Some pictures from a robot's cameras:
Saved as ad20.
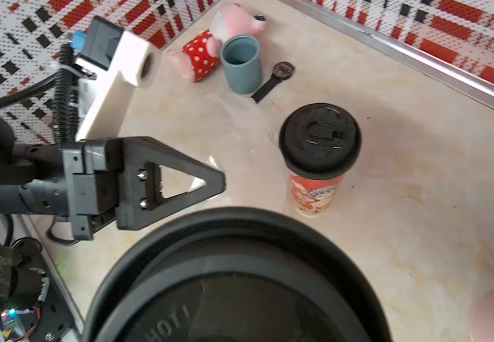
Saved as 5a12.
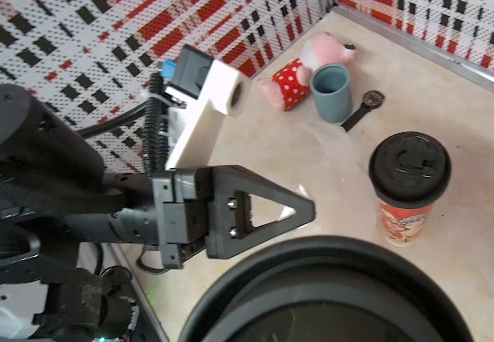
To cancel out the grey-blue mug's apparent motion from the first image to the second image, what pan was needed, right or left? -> right
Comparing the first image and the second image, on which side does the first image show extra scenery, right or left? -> right
